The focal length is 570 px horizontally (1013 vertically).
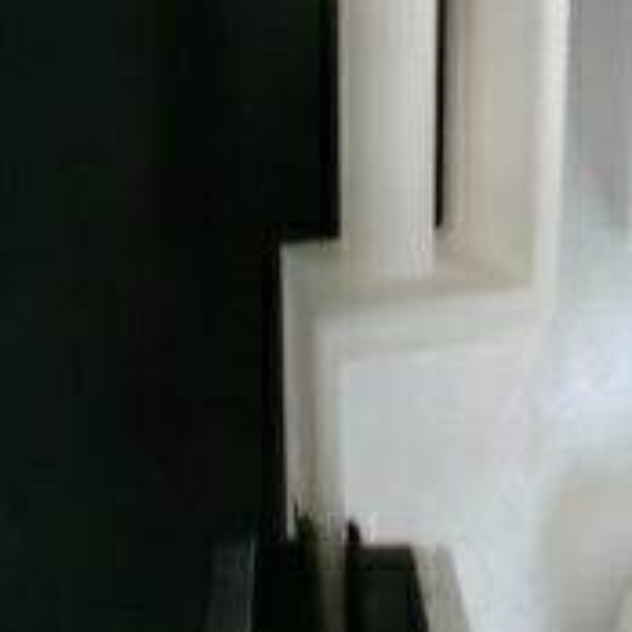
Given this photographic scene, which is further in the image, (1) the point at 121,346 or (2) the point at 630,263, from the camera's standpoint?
(2) the point at 630,263

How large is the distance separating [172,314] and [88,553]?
3.7cm

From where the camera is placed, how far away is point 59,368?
4.94 inches

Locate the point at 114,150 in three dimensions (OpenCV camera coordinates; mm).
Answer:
(-44, -20, 122)

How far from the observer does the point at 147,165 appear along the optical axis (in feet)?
0.407

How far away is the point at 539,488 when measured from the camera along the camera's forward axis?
15.3 centimetres

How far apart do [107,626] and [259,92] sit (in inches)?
3.10

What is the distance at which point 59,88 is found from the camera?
0.118 m

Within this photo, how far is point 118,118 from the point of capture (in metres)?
0.122

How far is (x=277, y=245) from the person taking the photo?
133 millimetres

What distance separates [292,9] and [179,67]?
2.6cm

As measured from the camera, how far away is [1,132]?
117mm

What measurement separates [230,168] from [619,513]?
0.380ft

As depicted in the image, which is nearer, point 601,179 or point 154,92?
point 154,92

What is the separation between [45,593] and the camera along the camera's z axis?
13.1 centimetres

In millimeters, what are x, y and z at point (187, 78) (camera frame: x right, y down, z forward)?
(-28, -29, 124)

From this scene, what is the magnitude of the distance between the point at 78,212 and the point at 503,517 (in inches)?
4.42

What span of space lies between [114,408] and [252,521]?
0.036 m

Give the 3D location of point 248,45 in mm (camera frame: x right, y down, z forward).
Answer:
(-15, -34, 126)

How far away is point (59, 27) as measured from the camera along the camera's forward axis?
11.7cm

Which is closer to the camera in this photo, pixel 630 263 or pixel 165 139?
pixel 165 139
